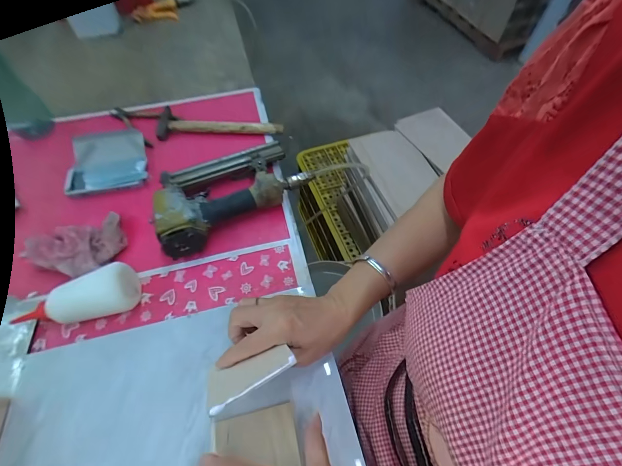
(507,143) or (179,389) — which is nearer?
(507,143)

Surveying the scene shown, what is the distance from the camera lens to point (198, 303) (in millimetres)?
426

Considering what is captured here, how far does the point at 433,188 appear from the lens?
0.37 meters

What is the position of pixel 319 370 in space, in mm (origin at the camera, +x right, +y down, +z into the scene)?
(9, 163, 361)

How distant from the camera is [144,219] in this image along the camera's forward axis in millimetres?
502

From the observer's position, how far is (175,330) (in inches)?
15.35

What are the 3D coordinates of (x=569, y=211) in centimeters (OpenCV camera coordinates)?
(13.7, -1.1, 16.3)

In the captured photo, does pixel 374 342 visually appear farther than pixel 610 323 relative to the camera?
Yes

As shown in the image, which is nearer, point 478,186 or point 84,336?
point 478,186

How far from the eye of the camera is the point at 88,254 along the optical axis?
0.44m

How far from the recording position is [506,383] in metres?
0.17

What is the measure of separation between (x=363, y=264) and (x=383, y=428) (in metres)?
0.18

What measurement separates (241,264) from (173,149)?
0.32m

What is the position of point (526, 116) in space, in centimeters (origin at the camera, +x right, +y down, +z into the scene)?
(15.6, -8.5, 22.2)

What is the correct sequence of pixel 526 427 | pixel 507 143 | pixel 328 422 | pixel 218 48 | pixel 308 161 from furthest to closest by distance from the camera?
1. pixel 308 161
2. pixel 218 48
3. pixel 328 422
4. pixel 507 143
5. pixel 526 427

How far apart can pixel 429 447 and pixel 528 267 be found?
0.19 metres

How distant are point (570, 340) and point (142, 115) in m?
0.76

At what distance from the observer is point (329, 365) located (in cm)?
36.5

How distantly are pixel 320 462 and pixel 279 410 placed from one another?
84 mm

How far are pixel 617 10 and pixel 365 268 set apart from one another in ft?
0.92

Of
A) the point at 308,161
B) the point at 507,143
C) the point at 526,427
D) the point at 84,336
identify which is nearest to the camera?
the point at 526,427

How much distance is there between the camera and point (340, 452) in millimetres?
329

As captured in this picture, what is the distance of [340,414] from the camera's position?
13.66 inches
